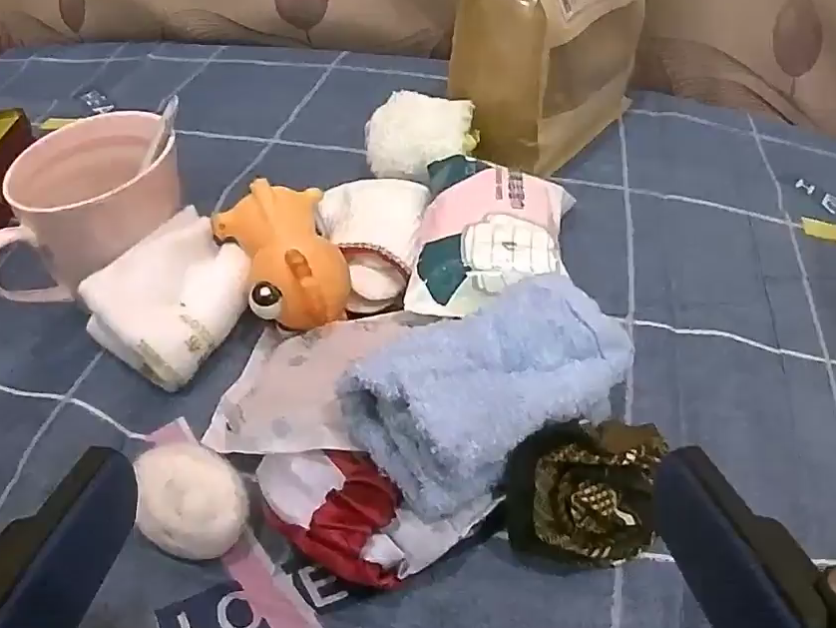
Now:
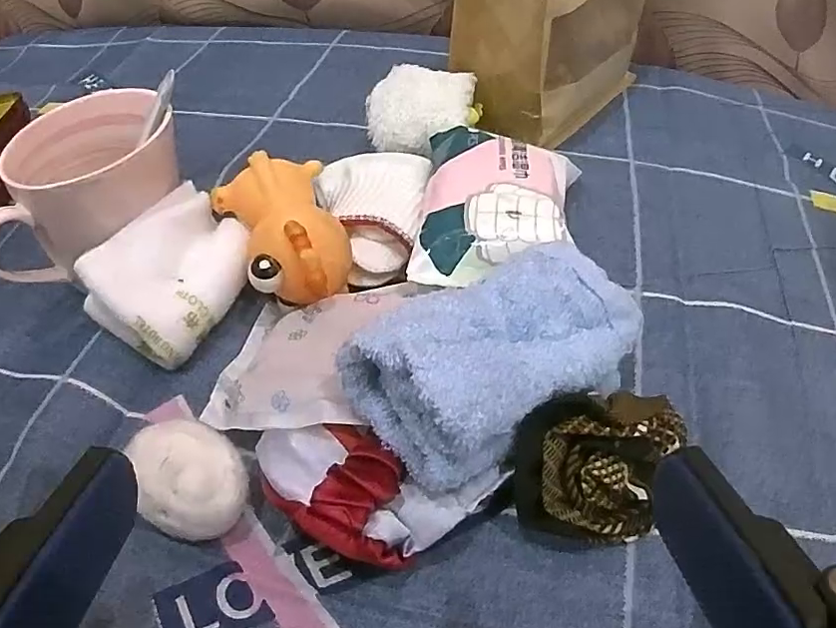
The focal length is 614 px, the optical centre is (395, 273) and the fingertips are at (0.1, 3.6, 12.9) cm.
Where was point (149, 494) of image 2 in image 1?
[152, 514]
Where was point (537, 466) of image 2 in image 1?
[528, 492]
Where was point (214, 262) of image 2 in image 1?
[216, 286]
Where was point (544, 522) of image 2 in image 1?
[535, 546]
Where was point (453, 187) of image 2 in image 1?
[450, 216]
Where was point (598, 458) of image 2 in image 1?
[588, 485]
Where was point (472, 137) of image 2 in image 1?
[469, 166]
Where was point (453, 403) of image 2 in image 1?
[449, 434]
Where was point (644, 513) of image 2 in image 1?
[632, 536]
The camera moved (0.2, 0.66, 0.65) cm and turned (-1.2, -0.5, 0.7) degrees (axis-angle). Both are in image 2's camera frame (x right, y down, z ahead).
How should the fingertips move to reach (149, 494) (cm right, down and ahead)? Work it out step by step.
Match in image 1: (152, 514)
Lens distortion: large, but it mostly cancels out here
Without the rotation = (152, 514) rotated by (1.2, 0.5, -0.7) degrees = (163, 501)
Parallax in x = 163 - 149 = 14 px
Pixels from centre = 163 - 395 = -232 px
Depth = (focal length × move right - pixels from centre × move ahead) / parallax = (614 × 0.2 - (-232) × 0.65) / 14 = (122.8 - (-150.8)) / 14 = 273.6 / 14 = 19.5 cm
Right of the camera ≈ -8.8 cm
Down from the camera ≈ 7.9 cm
Offset = (right, down, depth) - fingertips = (-8.8, 7.9, 19.5) - (0.1, 3.6, 12.9) = (-8.9, 4.3, 6.6) cm
Would closing now pinch that exact spot? no
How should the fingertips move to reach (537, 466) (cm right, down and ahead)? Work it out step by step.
Match in image 1: (528, 492)
Lens distortion: too large to triangulate
Depth by eye ≈ 19.4 cm
Right of the camera ≈ 4.7 cm
Down from the camera ≈ 6.4 cm
Offset = (right, down, depth) - fingertips = (4.7, 6.4, 19.4) - (0.1, 3.6, 12.9) = (4.6, 2.8, 6.5) cm
Would closing now pinch that exact spot? no
